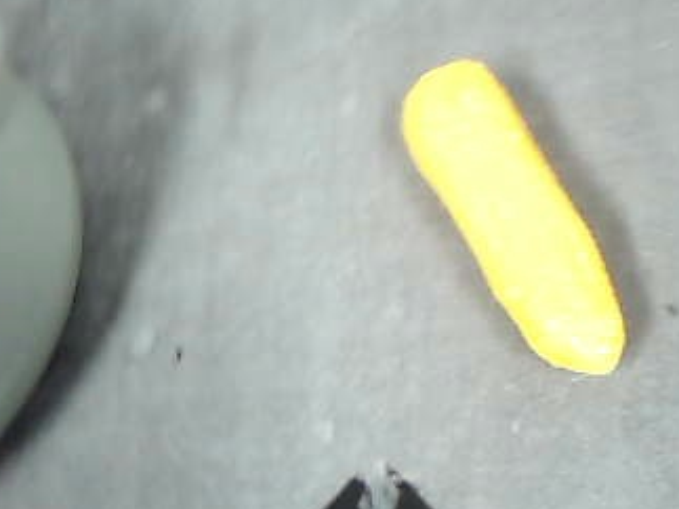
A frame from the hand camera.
farthest of pixel <345, 493> and pixel <76, 72>: pixel <76, 72>
distance camera to pixel <253, 1>: 465 mm
point-to-point distance pixel <516, 196>–pixel <488, 503>: 107 mm
pixel <516, 196> camera depth: 326 mm
distance camera to pixel <331, 493>: 344 mm
distance from pixel <76, 72> to pixel <331, 493>: 262 mm
measured depth of pixel <509, 474>: 323 mm
